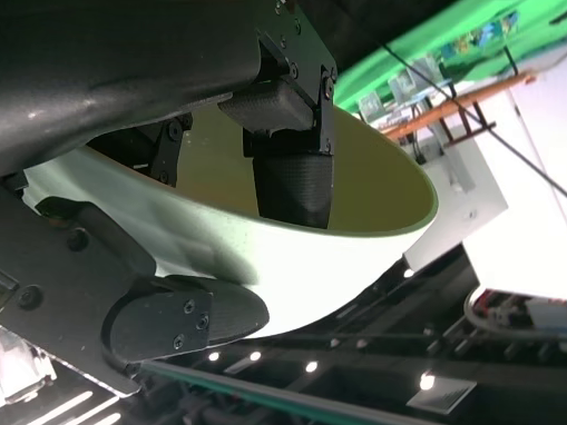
How far does point (22,21) lie from the point of view of this shot? 0.2 feet.
Point (457,378) — depth? 14.0 feet.
Distance of point (25,310) from the lens? 0.3 feet.
What's the range from the camera to point (281,371)? 19.3 feet.
For this image, determine the depth of point (202,1). 0.3 feet.
camera to point (175,398) distance pls 20.2 feet.
Estimate the distance from the camera to point (251,399). 17.5 feet.
